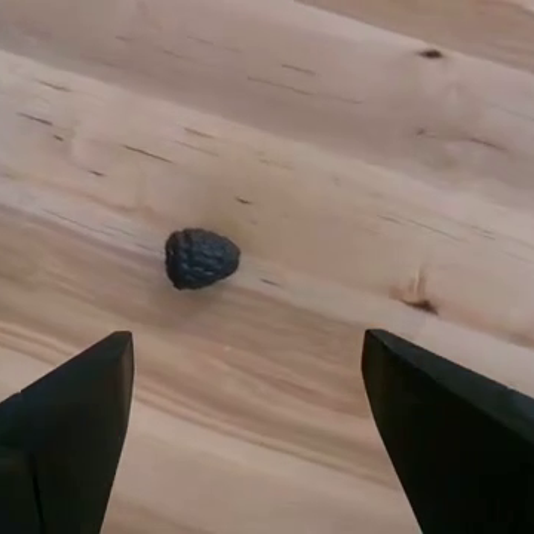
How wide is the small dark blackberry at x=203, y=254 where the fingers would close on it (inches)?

I'd put it at 1.0 inches.

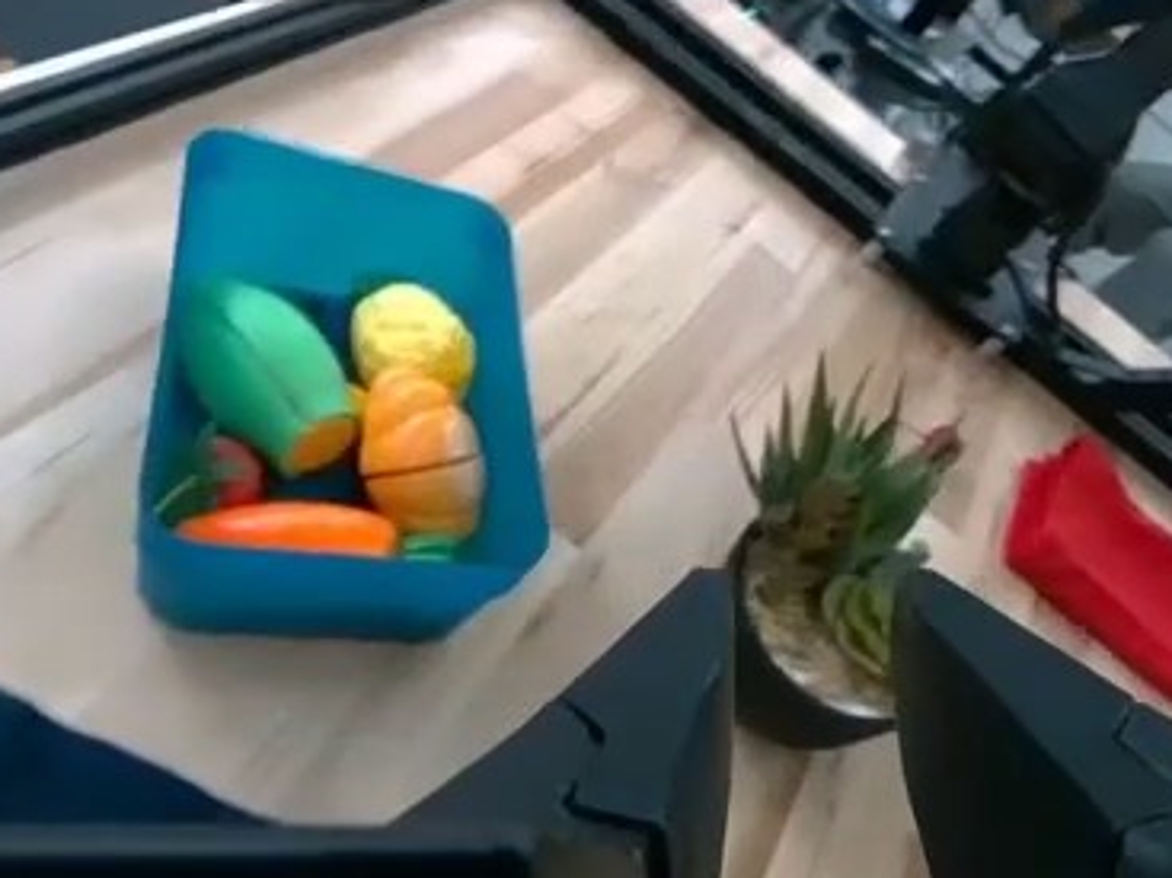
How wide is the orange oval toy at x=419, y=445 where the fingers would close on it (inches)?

I'd put it at 1.6 inches.

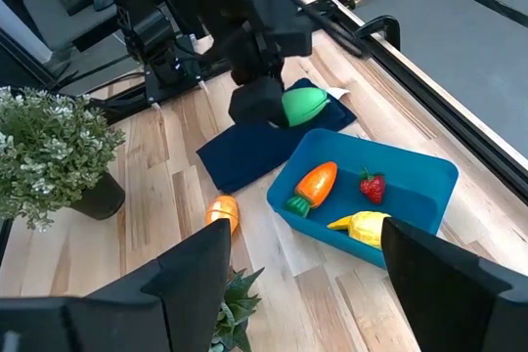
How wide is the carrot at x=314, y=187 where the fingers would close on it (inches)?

I'd put it at 1.5 inches.

